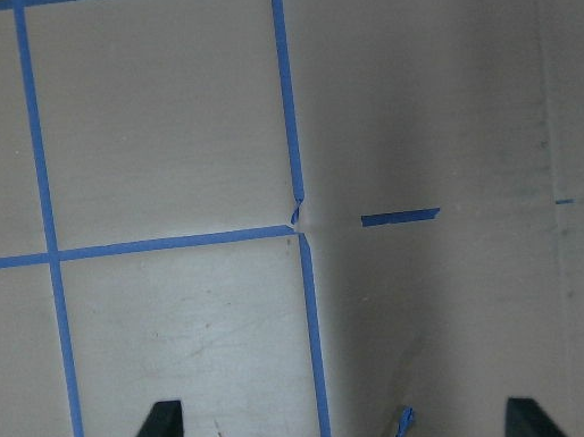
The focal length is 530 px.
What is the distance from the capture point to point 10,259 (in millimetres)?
516

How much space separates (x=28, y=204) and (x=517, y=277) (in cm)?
47.2

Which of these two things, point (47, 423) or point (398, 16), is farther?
point (47, 423)

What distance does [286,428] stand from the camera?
51.6 cm

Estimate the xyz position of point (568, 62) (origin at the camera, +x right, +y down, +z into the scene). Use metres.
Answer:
(0.257, -0.145, 0.478)

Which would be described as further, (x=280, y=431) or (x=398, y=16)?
(x=280, y=431)

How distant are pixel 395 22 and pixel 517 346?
329 millimetres

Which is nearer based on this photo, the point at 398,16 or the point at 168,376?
the point at 398,16

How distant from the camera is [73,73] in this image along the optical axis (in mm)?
500

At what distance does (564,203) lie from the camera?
48.8 centimetres

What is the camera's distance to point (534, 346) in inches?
19.64

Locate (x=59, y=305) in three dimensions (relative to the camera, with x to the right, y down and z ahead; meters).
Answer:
(-0.225, 0.085, 0.517)

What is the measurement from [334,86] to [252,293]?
0.693 ft

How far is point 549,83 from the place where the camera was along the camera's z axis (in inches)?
18.91

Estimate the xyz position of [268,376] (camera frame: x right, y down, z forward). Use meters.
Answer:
(-0.022, 0.153, 0.513)

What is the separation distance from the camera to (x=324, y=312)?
1.659 feet

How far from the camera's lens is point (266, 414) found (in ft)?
1.692

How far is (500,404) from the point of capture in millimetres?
505

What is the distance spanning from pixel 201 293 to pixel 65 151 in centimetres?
18.7

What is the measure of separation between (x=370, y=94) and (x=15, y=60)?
0.337 metres

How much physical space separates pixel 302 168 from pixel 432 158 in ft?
0.401
